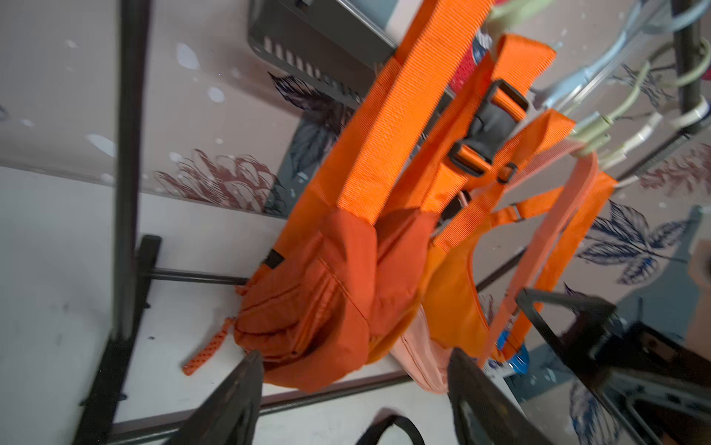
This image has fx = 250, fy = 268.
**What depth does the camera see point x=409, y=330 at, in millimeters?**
Somewhere near 419 mm.

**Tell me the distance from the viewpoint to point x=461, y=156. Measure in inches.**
It's roughly 7.8 in from the lens.

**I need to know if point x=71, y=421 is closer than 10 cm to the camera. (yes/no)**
no

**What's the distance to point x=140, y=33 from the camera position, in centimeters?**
About 12.3 cm from the camera.

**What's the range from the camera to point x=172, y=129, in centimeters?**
The camera is 44.8 cm from point x=172, y=129.

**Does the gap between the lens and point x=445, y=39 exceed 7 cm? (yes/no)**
yes

